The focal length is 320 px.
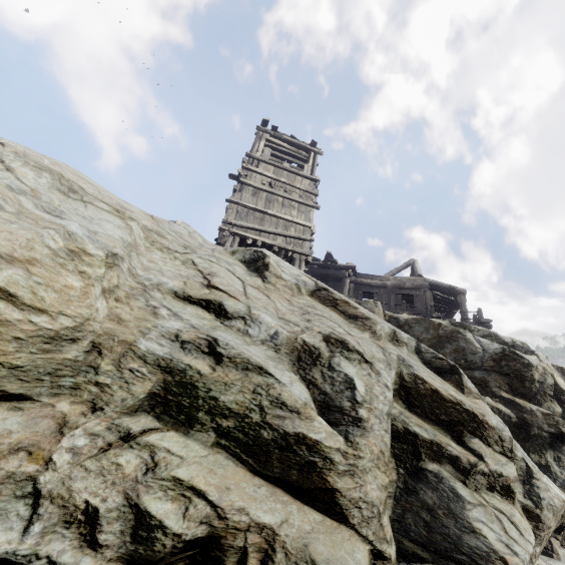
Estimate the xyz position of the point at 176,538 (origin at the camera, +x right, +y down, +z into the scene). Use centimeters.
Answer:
(-64, 157, 202)

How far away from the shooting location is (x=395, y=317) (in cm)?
770

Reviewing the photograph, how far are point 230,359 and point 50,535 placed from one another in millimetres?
1428

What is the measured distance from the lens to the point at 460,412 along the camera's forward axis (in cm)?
412

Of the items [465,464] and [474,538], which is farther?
[465,464]

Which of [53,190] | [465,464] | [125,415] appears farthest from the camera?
[465,464]

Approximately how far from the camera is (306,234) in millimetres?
13405

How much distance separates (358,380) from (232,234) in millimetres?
9949

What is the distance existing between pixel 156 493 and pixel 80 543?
428 mm

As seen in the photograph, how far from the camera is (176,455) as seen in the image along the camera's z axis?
2.33m

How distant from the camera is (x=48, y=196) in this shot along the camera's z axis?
2649 millimetres

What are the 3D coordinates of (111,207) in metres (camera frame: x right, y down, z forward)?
(-1.76, -0.78, 3.38)

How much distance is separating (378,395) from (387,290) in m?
17.6

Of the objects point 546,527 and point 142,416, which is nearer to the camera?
point 142,416

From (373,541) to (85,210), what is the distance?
394 centimetres

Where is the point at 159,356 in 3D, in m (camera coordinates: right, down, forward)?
(-0.97, 0.58, 2.60)

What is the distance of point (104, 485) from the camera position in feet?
6.74

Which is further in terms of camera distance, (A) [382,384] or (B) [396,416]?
(B) [396,416]

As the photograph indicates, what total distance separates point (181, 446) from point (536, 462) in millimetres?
6537

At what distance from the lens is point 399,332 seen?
4.90 m

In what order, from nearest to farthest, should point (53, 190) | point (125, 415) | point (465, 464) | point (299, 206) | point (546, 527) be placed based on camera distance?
1. point (125, 415)
2. point (53, 190)
3. point (465, 464)
4. point (546, 527)
5. point (299, 206)

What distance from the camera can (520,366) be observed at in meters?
6.27

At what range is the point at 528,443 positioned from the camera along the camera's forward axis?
5.70m
